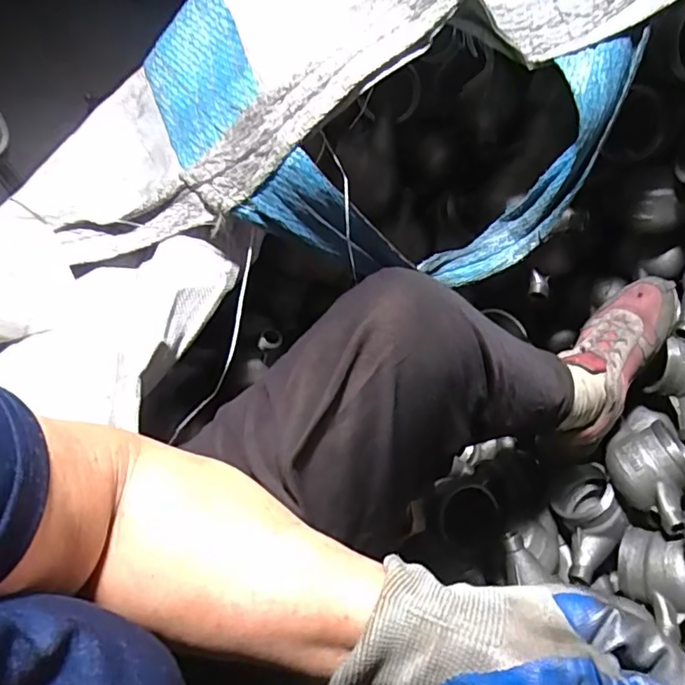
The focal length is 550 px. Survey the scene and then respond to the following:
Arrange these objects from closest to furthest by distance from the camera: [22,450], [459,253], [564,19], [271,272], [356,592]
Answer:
[22,450]
[356,592]
[564,19]
[459,253]
[271,272]

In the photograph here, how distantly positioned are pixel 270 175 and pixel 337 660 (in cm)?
33.3

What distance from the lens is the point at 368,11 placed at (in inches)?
15.84

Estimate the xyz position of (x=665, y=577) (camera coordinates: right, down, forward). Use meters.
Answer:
(0.331, 0.240, 0.546)

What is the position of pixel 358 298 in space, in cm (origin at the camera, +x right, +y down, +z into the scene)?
(1.1, -2.9, 35.0)

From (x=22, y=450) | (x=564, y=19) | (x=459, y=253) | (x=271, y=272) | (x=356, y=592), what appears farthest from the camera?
(x=271, y=272)

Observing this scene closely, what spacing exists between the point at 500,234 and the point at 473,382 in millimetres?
249

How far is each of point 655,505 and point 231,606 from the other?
1.578 feet

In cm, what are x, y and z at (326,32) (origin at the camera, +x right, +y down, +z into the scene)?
(-1.6, -34.3, 59.8)

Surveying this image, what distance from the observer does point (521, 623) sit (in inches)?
9.48

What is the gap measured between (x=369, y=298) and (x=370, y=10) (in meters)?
0.227

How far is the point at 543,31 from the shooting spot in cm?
44.1

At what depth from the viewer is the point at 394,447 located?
0.329 metres

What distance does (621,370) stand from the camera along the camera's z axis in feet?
1.908

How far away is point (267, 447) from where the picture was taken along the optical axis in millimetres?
328

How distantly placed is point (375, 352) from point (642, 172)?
0.435m

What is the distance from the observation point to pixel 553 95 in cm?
57.5

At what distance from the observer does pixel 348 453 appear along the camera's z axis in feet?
1.052

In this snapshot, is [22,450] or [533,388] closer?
[22,450]

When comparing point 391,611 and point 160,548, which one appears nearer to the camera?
point 391,611

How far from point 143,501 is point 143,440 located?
0.137 ft

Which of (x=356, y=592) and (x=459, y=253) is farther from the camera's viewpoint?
(x=459, y=253)

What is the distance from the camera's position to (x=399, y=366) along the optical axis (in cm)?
32.2
